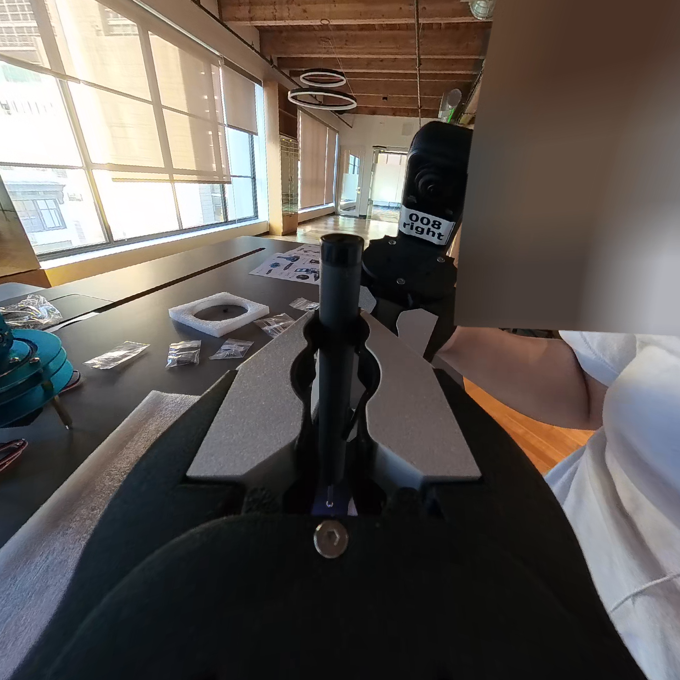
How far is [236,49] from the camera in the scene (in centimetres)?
440.7

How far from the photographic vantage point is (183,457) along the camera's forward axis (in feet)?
0.22

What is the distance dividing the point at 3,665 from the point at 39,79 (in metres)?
4.44

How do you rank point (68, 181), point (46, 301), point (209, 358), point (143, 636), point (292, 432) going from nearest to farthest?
point (143, 636) < point (292, 432) < point (209, 358) < point (46, 301) < point (68, 181)

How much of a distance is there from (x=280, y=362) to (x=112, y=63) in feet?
16.54

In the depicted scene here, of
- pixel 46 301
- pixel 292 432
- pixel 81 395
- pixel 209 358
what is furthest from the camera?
pixel 46 301

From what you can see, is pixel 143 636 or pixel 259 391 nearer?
pixel 143 636

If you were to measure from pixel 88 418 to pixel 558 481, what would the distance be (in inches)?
17.50

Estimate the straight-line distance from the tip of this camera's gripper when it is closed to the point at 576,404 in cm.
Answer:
33.0

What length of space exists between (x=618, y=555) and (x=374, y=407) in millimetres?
206

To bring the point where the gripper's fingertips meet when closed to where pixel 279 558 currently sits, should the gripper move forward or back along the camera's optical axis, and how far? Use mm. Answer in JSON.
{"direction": "back", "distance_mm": 105}

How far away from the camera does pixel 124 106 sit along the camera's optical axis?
11.161 feet

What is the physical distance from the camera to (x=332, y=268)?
106mm

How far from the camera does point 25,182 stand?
107.01 inches

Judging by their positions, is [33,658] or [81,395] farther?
[81,395]

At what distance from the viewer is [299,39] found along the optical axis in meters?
4.96

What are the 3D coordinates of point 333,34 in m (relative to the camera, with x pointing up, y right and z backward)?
(5.161, -0.117, -4.814)

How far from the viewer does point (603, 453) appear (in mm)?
230

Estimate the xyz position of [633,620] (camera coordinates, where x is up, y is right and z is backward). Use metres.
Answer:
(-0.145, 0.152, -0.147)

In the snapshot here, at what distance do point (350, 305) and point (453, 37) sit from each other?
6687mm

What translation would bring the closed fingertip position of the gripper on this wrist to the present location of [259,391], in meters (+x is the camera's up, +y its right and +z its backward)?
(-0.030, -0.024, 0.066)

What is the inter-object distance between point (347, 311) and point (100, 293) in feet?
2.08

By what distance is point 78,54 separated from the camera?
2.88 metres

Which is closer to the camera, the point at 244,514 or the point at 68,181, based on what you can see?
the point at 244,514

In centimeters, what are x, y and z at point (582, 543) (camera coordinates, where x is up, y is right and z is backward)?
(-13.6, 16.3, -19.1)

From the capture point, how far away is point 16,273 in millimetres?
2256

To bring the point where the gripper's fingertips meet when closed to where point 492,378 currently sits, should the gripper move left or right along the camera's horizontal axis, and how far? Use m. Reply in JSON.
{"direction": "right", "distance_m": 0.172}
